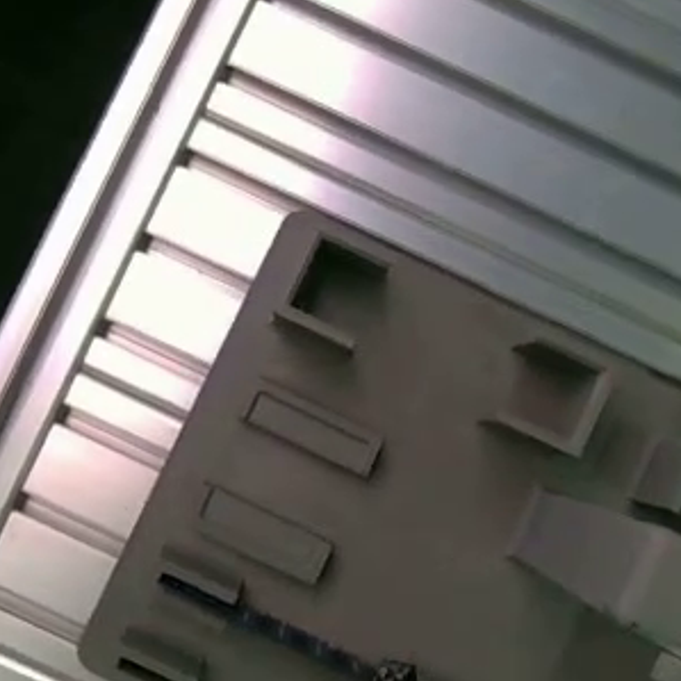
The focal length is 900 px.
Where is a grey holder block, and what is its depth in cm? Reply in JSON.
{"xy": [643, 575], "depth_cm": 23.4}
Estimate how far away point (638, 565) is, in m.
0.236
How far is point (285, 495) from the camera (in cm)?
36.8
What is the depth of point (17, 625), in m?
0.372
